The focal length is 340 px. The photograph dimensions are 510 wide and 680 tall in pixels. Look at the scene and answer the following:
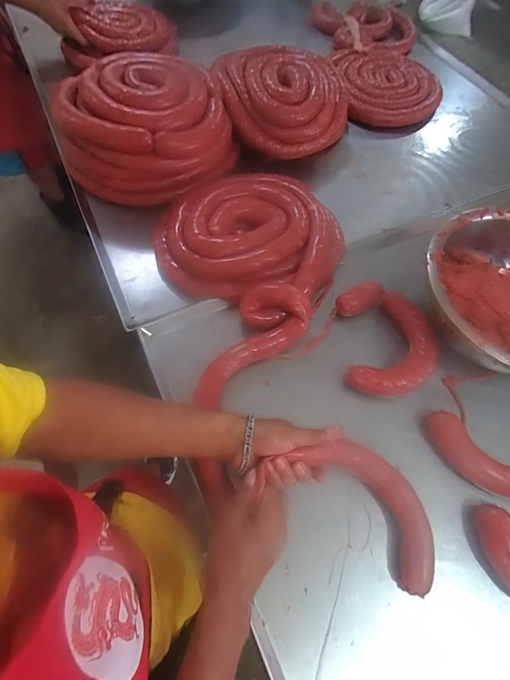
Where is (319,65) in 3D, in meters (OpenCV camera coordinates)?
(0.132, -0.568, 0.704)

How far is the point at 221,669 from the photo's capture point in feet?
0.975

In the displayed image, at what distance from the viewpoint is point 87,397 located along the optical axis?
1.164ft

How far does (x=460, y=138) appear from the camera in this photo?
0.788m

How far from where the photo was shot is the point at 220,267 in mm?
557

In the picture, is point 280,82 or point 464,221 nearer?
point 464,221

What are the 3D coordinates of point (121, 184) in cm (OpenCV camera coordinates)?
(-25.6, -29.9, 65.7)

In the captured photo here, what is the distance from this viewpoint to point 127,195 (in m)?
0.685

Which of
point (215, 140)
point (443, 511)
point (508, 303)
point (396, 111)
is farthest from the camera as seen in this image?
point (396, 111)

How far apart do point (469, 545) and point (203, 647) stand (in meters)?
0.335

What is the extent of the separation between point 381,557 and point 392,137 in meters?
0.833

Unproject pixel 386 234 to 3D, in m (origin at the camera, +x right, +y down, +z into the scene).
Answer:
(0.251, -0.201, 0.649)

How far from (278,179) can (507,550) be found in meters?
0.654

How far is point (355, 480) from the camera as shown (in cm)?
44.4

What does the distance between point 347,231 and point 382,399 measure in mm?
369

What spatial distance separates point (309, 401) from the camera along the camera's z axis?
532 millimetres

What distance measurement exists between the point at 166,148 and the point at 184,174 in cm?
5.4

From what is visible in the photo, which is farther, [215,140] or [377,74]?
[377,74]

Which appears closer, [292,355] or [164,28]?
[292,355]

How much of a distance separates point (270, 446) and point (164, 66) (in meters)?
0.714

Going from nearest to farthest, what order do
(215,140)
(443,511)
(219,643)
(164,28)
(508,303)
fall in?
(219,643), (443,511), (508,303), (215,140), (164,28)

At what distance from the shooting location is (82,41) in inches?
34.13

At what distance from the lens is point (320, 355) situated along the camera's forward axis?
0.549 metres
